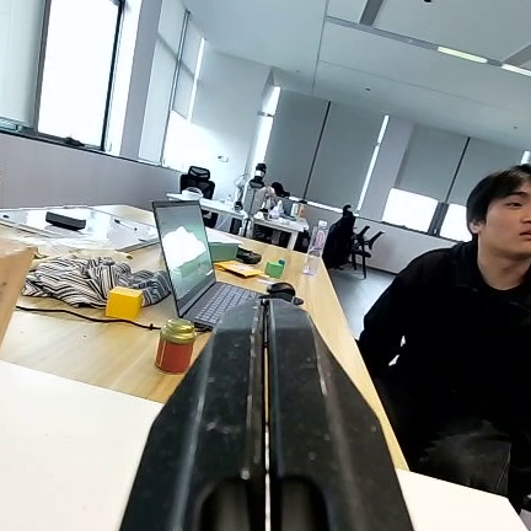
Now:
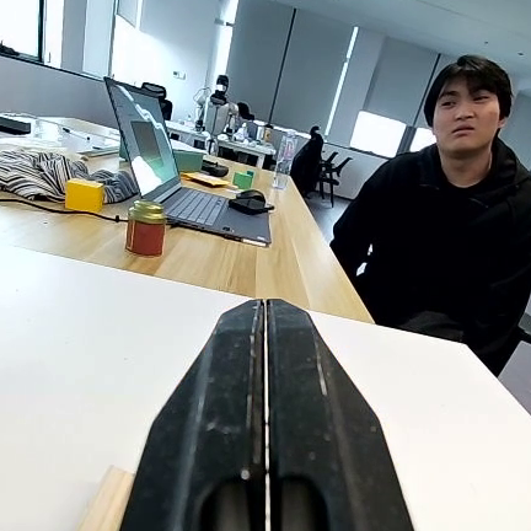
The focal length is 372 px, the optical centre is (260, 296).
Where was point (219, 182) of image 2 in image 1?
[251, 272]
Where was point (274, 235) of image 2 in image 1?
hidden
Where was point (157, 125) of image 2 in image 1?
[196, 229]
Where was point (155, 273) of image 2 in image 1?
hidden
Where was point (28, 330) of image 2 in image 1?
[51, 486]
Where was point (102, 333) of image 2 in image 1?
[120, 488]
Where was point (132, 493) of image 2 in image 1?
on the gripper
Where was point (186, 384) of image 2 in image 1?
on the gripper
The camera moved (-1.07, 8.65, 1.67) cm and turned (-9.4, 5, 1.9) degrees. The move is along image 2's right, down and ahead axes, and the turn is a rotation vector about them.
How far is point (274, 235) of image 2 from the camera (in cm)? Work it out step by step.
Same point in image 1: hidden, so can't triangulate
Depth ≈ 87.7 cm
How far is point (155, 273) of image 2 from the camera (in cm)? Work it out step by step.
Same point in image 1: hidden, so can't triangulate
Depth ≈ 50.8 cm
